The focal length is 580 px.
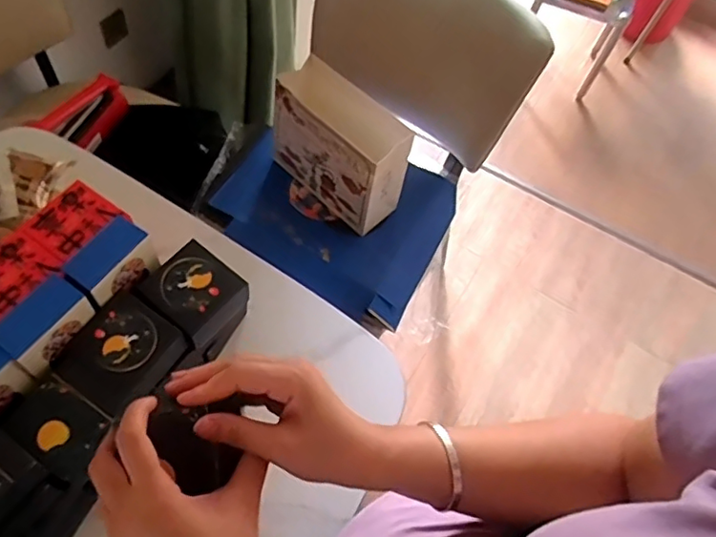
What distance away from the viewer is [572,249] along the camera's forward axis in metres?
1.679

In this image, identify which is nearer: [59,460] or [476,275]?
[59,460]

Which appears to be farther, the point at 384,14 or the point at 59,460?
the point at 384,14

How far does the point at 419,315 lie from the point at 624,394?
0.692 m

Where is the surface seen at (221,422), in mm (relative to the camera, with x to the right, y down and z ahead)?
(-90, 100, 374)

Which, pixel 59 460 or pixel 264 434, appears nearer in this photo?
pixel 264 434

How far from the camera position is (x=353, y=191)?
1043mm

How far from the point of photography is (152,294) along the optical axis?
59.7cm

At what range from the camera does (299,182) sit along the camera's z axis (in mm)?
1167

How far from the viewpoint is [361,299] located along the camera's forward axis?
1.074 metres

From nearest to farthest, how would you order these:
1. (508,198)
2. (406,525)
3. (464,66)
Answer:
(406,525)
(464,66)
(508,198)

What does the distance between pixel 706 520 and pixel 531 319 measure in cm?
136.6

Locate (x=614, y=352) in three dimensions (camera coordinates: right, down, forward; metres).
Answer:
(0.645, 0.212, 1.565)

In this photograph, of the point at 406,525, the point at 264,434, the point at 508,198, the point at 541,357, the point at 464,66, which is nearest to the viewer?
the point at 264,434

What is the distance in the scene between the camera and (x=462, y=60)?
105.1 cm

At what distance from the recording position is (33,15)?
1.119m

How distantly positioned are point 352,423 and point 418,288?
0.762 metres

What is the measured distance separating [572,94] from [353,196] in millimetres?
1218

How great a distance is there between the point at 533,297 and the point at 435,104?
695mm

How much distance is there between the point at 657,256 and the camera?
167.4cm

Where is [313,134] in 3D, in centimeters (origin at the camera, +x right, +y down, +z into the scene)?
(-8.0, -23.8, 101.4)

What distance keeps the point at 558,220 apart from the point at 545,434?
135.4 centimetres

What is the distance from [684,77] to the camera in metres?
1.988
